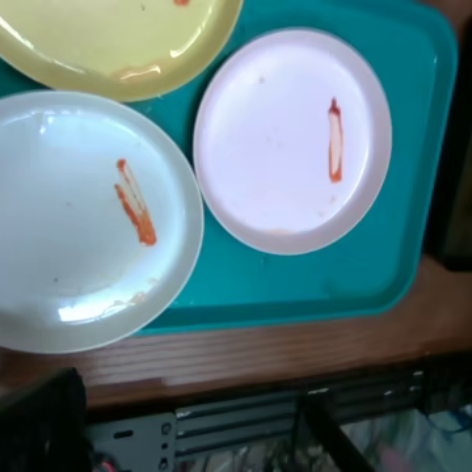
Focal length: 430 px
To grab the pale yellow-green plate at (122,50), do I steer left or right? -> left
Where's the turquoise tray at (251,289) relative to the claw, left or right? -> left
How far in front of the tool tip does the white plate at (34,268) sit along the gripper's axis, ignoring sideways offset in centimeters? A rough figure will do. Digits only. -> 19
My hand camera: how far up or down to the pale yellow-green plate at (122,50) from my aim in centimeters? A rough figure will do. -> up by 6
Let me know the depth of the pale yellow-green plate at (122,50). I need it in centimeters. A rough figure will do. Digits only. -> 30
Would a 40 cm advance of the TCP along its approach vector fall short of the turquoise tray? -> No.
With respect to the gripper, is the white plate at (34,268) located on the left or on the right? -> left
